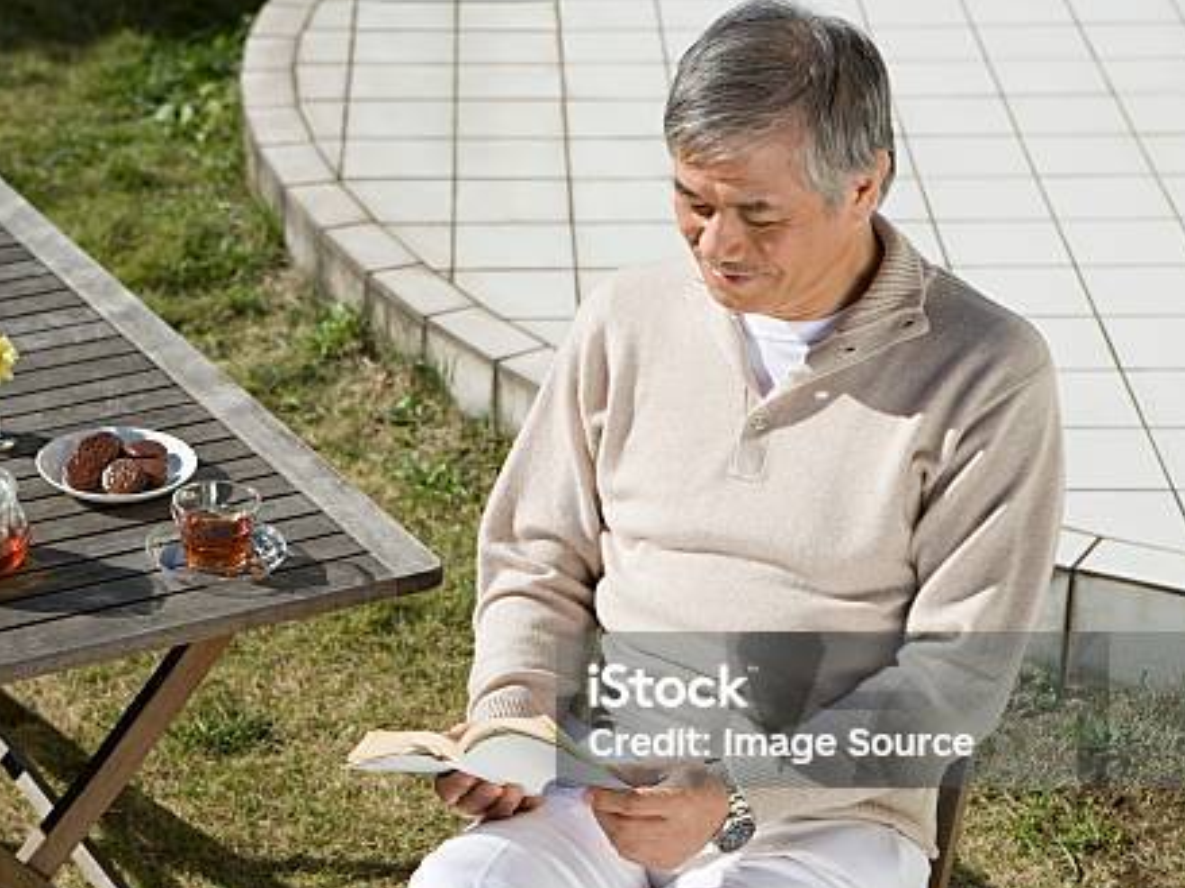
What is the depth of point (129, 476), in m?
3.447
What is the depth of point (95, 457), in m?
3.482
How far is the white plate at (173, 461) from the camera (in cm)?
352.7
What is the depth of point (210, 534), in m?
3.254
